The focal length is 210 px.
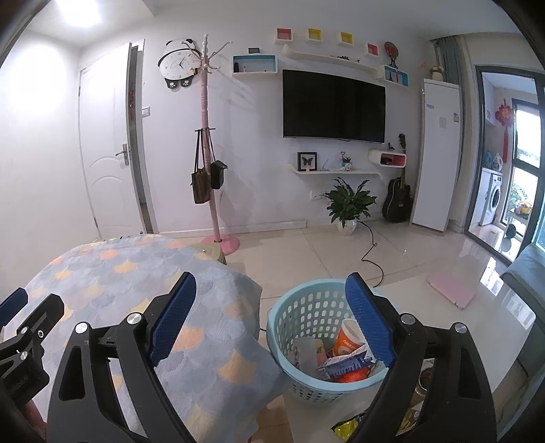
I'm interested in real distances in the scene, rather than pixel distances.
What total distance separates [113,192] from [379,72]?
283.2cm

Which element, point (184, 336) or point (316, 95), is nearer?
point (184, 336)

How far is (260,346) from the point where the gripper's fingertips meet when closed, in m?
0.202

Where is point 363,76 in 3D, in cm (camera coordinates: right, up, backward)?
(87.6, 139.9, -153.2)

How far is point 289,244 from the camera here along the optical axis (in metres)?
1.805

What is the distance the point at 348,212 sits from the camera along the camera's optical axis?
173.0 cm

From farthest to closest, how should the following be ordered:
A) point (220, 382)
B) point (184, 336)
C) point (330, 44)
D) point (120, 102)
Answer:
point (330, 44)
point (120, 102)
point (184, 336)
point (220, 382)

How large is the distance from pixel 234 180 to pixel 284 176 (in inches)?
17.88

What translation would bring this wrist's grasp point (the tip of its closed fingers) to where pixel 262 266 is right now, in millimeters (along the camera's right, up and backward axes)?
(-80, -301, -1411)

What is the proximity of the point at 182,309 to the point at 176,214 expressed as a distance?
1971mm

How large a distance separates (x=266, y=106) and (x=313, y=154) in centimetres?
60.5

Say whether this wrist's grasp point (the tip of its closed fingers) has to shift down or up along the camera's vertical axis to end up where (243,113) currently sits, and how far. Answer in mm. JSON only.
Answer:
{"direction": "up", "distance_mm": 940}

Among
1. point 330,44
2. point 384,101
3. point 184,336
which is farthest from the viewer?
point 384,101

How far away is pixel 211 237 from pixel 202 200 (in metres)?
0.512

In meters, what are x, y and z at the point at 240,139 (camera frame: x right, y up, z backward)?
(-0.275, 0.696, -1.674)

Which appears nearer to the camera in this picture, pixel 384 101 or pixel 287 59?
pixel 287 59

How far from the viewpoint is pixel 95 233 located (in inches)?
68.24

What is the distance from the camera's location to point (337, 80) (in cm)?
148.5

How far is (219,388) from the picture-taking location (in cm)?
17.7

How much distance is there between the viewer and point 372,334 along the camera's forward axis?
74mm

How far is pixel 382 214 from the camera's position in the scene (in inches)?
85.18

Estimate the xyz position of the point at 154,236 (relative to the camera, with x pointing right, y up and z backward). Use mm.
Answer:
(-305, -38, -482)

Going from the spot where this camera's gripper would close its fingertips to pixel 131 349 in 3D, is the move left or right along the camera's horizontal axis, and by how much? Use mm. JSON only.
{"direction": "left", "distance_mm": 48}

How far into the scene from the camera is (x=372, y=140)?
1.765 meters

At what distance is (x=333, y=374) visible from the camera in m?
0.348

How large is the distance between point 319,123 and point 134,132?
66.05 inches
